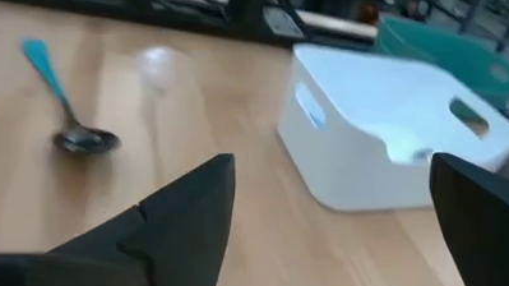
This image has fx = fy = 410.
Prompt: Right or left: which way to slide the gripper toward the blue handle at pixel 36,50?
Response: left

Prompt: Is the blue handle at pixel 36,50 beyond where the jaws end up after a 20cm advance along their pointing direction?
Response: yes

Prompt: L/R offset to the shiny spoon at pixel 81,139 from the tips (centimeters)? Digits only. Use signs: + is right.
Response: -15.6

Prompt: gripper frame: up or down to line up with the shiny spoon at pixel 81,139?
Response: down

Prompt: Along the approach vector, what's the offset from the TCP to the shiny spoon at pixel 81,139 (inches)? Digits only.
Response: 6.2

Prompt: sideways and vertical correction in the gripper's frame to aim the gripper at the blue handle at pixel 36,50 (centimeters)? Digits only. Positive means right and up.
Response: [-25.1, -3.8]

